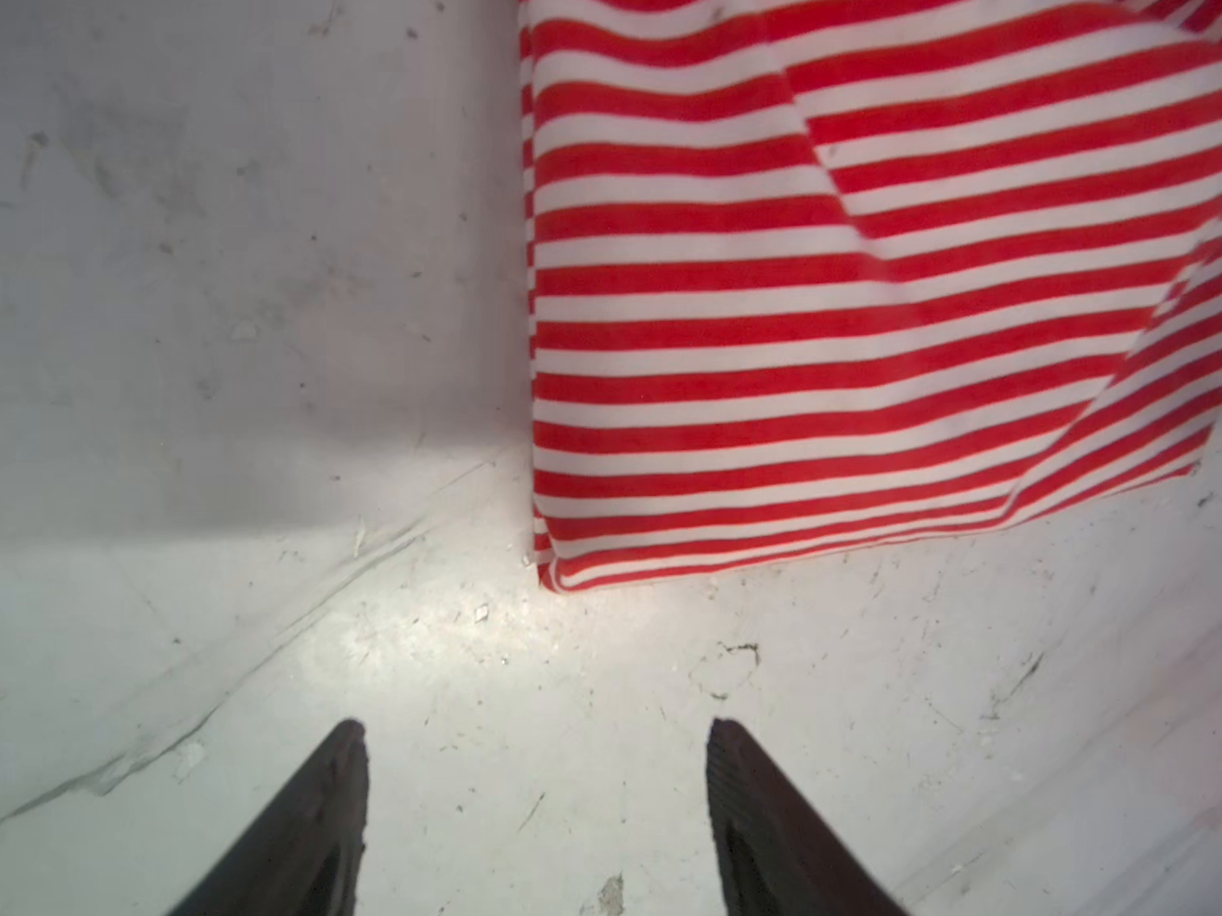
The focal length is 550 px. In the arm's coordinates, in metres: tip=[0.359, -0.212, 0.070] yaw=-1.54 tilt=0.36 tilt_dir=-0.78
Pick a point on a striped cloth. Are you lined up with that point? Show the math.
Striped cloth: at (889, 195)
Where the gripper would land: (486, 608)
Offset right in the image ~ 0.076 m
Offset up in the image ~ 0.093 m
Image right, in the arm's axes = (cos(yaw), sin(yaw)) = (cos(-1.54), sin(-1.54)) = (0.031, -1.000)
Image up, in the arm's axes = (-sin(yaw), cos(yaw)) = (1.000, 0.031)
Move = offset right * image right + offset up * image up = 0.076 * (0.031, -1.000) + 0.093 * (1.000, 0.031) = (0.095, -0.073) m
Target = tip + move = (0.359, -0.212) + (0.095, -0.073) = (0.454, -0.285) m
Length of the move = sqrt(0.095**2 + (-0.073)**2) = 0.120 m
Lined up (within 0.02 m)? 0.120 >= 0.02, so no
